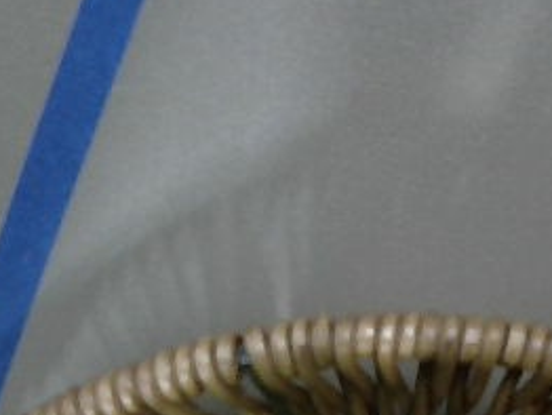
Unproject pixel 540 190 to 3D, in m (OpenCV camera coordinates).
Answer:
(0.049, -0.003, 0.177)

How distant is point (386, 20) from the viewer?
0.174 m

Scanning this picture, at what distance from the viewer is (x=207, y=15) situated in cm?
17.8

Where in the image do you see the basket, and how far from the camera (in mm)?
[458, 359], 143 mm

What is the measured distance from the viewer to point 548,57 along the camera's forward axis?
17.1cm

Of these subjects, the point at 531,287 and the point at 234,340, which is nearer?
the point at 234,340

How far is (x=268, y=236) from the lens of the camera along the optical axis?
18.5 cm

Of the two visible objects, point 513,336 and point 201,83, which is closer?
point 513,336

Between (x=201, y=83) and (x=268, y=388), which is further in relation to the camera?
(x=201, y=83)

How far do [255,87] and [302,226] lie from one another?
2.7 cm

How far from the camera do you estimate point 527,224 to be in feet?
0.585

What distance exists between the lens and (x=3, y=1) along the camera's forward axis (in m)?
0.182

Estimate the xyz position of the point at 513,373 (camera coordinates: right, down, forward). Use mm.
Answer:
(38, 27, 154)

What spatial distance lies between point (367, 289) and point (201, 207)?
35 mm

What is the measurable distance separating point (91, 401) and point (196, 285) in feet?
0.139

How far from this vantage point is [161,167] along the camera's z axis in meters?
0.185

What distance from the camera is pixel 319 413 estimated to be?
6.58 inches
